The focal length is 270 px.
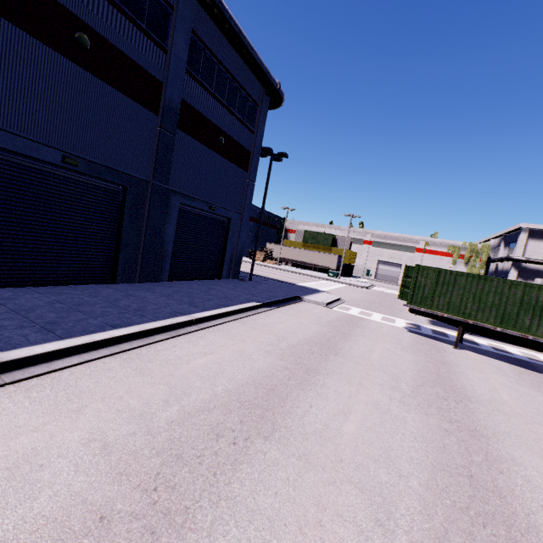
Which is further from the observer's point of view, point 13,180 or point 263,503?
point 13,180

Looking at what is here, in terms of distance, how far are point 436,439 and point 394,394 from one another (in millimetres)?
1655

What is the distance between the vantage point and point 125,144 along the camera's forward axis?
454 inches

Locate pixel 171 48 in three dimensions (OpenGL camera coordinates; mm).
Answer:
(-4532, 10126, -12344)

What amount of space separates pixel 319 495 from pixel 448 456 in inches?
115

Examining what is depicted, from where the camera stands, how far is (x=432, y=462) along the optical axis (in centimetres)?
469

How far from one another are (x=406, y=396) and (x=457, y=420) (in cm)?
111

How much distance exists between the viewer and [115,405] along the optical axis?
15.3 ft

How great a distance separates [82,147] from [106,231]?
3.38 metres

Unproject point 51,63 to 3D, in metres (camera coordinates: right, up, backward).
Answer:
(-7.20, 6.81, -8.88)

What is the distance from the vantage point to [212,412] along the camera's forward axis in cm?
495

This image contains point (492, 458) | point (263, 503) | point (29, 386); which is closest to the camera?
point (263, 503)

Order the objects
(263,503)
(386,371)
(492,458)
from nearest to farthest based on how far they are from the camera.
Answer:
(263,503), (492,458), (386,371)

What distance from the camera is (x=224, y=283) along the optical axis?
1772 centimetres

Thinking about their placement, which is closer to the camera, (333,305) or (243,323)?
(243,323)

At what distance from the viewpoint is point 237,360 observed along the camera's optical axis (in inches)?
288

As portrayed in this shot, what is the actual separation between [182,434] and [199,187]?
1409cm

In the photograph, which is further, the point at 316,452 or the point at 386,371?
the point at 386,371

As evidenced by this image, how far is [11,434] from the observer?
3.71 meters

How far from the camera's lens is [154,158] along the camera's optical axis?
503 inches

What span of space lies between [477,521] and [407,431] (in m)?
1.80

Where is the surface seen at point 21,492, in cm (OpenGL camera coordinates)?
(-276, -244, -299)

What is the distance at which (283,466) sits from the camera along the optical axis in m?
4.02
